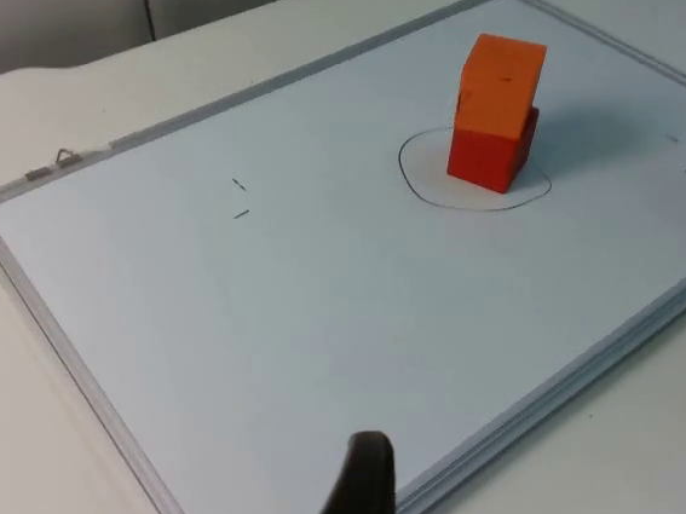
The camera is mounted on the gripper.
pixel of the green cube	No green cube in this image.
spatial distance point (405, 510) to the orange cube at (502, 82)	11.5 inches.
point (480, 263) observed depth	20.9 inches.
